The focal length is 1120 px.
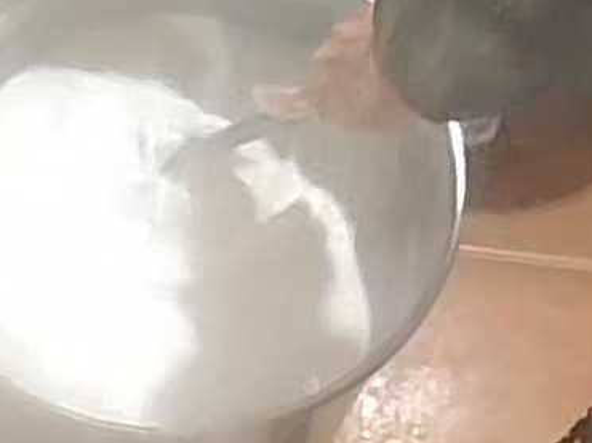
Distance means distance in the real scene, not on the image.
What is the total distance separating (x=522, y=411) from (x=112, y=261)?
85.7cm

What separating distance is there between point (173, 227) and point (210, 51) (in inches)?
5.52

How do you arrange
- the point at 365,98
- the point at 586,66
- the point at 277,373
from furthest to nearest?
the point at 277,373, the point at 365,98, the point at 586,66

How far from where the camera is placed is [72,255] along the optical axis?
80.9 centimetres

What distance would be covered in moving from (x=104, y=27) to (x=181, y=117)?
0.089m

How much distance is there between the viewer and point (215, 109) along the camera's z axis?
85.9cm

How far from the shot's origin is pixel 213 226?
833mm

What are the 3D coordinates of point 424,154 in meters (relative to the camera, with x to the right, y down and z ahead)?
(0.090, -0.047, 0.815)

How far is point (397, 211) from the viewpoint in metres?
0.816

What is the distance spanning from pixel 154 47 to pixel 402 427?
79.7 cm

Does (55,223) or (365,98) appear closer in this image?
(365,98)

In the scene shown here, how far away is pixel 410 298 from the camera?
79.9 centimetres

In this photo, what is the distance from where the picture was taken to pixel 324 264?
32.34 inches

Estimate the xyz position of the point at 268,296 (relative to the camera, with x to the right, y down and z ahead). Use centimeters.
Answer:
(-2.1, 5.5, 81.4)

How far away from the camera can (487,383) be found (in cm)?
153.7

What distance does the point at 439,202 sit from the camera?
2.661 ft

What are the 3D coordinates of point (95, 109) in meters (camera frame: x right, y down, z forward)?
(-0.153, -0.086, 0.848)

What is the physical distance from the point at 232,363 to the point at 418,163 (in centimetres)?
19.4

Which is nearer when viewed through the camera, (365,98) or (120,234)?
(365,98)

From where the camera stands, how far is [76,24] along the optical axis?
0.836 metres

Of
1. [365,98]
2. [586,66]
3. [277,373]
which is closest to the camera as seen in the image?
[586,66]

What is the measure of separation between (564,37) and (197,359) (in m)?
0.356
